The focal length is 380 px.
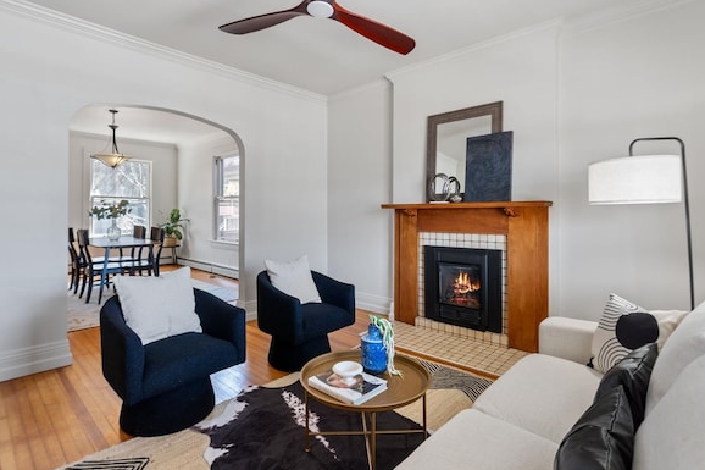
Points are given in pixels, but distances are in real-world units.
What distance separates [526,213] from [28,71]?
4.26m

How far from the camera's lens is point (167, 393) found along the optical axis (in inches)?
82.8

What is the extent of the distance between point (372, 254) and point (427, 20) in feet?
8.59

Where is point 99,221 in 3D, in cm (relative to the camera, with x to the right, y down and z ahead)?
(-512, -27, 739)

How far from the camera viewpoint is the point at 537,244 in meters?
3.40

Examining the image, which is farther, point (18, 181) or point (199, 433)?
point (18, 181)

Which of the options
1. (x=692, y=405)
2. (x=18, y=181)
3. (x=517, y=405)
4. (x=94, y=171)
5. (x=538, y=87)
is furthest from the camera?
(x=94, y=171)

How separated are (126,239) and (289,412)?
5027 mm

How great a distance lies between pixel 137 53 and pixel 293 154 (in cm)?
201

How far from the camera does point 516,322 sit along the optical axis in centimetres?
348

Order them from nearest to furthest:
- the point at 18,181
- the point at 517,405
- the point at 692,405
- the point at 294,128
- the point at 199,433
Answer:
1. the point at 692,405
2. the point at 517,405
3. the point at 199,433
4. the point at 18,181
5. the point at 294,128

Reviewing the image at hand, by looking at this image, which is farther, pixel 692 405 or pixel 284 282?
pixel 284 282

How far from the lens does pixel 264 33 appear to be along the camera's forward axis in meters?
3.37

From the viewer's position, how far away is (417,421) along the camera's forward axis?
7.28 ft

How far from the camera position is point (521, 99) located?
356 centimetres

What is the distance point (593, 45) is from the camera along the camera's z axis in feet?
10.6

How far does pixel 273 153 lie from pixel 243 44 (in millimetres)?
1356

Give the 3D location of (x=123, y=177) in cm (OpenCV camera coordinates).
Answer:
(-485, -121, 779)

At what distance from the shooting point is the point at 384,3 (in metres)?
2.96

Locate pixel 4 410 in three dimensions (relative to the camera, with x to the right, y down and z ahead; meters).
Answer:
(-2.22, 1.12, 2.27)

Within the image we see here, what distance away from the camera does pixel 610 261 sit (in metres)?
3.16

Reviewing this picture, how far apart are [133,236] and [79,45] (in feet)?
16.3

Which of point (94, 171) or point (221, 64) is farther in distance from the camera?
point (94, 171)
